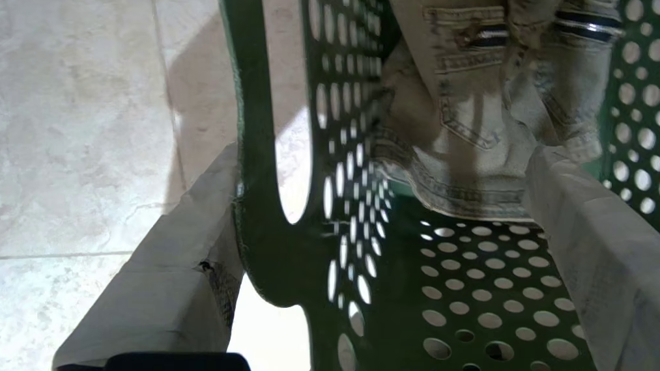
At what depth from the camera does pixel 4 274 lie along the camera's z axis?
574 mm

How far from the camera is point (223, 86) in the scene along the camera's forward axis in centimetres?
45.8

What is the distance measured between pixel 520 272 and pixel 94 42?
1.539ft

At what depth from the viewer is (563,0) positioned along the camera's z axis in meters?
0.33

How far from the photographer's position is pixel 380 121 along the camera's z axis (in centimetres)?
35.5

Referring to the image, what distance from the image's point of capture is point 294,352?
53.7 cm

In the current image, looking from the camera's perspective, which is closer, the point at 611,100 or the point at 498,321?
the point at 498,321

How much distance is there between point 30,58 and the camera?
1.557 ft

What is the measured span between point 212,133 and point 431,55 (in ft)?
0.84

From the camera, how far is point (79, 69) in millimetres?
469

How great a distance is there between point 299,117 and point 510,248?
25.5 centimetres

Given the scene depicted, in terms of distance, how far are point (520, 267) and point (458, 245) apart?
0.173 feet

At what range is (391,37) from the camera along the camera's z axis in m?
0.36

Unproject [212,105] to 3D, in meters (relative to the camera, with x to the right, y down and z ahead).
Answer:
(-0.126, -0.087, 0.463)

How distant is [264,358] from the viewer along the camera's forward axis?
544 mm

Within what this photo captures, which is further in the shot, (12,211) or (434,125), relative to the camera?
(12,211)

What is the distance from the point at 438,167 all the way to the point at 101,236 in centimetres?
41.7

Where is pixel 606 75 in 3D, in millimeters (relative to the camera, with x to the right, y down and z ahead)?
(252, -101, 361)

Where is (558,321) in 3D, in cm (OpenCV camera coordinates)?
(14.7, 8.8, 26.4)

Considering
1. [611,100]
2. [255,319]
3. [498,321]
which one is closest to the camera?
[498,321]

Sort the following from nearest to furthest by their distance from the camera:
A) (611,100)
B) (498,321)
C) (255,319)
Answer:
(498,321), (611,100), (255,319)

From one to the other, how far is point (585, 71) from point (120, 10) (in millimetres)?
456

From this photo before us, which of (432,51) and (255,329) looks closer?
(432,51)
